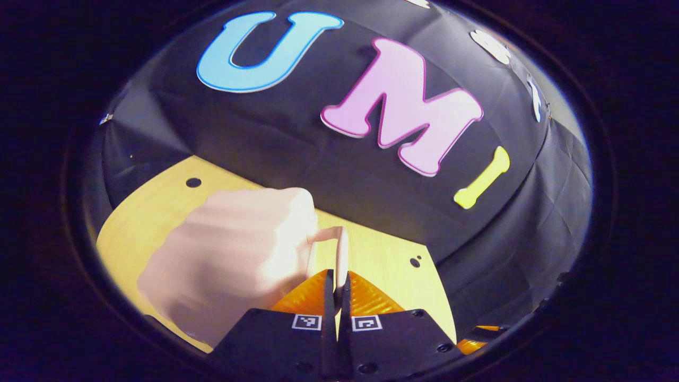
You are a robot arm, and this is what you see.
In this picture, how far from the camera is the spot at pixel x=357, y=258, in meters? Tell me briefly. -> Around 0.514 meters.
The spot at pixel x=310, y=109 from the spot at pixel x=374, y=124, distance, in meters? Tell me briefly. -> Straight line: 0.145 meters.
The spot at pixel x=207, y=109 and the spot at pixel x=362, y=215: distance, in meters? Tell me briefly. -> 0.641 meters or so.
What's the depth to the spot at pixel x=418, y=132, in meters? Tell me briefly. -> Roughly 0.336 meters.
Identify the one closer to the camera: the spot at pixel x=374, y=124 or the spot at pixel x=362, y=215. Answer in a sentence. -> Pretty sure it's the spot at pixel x=374, y=124.
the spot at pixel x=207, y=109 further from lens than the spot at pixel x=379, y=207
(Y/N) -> N
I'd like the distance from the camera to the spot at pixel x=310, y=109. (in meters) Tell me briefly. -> Roughly 0.324 meters from the viewpoint.
